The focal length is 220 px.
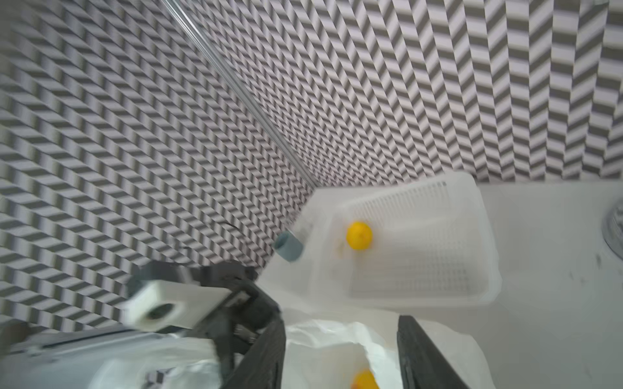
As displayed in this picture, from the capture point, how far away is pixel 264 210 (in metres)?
0.854

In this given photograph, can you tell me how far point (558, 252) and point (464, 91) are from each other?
0.312 m

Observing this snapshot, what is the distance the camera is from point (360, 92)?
530 millimetres

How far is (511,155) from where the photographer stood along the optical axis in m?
0.458

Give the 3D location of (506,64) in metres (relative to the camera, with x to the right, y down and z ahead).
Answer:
(0.299, -0.211, 0.356)

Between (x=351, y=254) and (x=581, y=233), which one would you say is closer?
(x=581, y=233)

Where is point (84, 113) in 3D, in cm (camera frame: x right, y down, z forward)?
(-55.2, -19.0, 50.2)

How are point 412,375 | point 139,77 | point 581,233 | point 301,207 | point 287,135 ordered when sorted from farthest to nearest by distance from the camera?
point 301,207, point 287,135, point 139,77, point 581,233, point 412,375

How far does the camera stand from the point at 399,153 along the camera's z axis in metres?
0.606

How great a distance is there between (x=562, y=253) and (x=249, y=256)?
827 millimetres

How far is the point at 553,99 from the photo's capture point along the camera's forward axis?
357mm

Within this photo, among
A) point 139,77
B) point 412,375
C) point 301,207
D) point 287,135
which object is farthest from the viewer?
point 301,207

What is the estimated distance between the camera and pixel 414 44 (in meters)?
0.401

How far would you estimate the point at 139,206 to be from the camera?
1.910 ft

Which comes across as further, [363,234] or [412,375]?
[363,234]

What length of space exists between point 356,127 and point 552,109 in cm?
38.8

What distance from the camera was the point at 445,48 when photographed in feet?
1.253

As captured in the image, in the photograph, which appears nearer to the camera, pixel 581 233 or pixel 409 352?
pixel 409 352

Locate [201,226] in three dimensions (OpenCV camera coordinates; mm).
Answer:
(-392, 73, 694)

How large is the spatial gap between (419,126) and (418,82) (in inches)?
3.98

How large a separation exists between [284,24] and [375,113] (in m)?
0.285

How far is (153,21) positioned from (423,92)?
28.03 inches

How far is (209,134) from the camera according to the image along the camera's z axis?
69.6 centimetres
